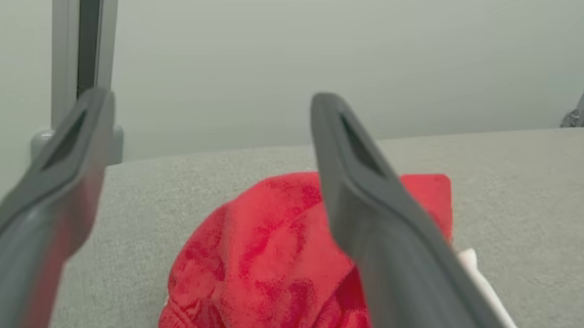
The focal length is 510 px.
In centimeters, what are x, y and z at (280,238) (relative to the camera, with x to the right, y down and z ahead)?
(-0.6, 3.3, 23.6)

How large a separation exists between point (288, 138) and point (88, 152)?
76.7 cm

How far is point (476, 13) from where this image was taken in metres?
0.90

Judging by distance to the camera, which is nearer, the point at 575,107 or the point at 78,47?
the point at 78,47

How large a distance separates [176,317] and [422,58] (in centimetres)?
76.7

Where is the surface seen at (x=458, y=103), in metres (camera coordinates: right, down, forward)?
(0.321, -0.121, 1.025)

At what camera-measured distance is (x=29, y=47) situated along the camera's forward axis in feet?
1.76

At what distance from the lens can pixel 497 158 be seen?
507 millimetres

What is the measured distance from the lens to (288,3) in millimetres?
694

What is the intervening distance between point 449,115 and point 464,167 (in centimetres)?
58.5

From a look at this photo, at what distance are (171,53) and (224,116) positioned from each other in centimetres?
14.4

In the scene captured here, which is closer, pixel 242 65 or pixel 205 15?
pixel 205 15

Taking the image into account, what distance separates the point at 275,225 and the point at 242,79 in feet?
1.69

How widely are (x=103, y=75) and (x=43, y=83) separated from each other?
0.249 feet

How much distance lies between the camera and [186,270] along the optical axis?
0.24 m

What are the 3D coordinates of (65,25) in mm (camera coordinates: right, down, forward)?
(-268, -162, 549)

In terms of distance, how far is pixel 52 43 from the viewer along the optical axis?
1.805 feet

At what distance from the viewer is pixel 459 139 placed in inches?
21.00

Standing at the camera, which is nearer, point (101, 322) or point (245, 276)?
point (245, 276)

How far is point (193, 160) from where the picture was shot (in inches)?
16.68

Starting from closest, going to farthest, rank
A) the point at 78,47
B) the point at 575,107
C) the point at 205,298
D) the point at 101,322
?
the point at 205,298 < the point at 101,322 < the point at 78,47 < the point at 575,107

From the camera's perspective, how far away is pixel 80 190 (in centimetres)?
7.7

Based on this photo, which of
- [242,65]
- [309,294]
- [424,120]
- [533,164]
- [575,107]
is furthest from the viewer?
[575,107]
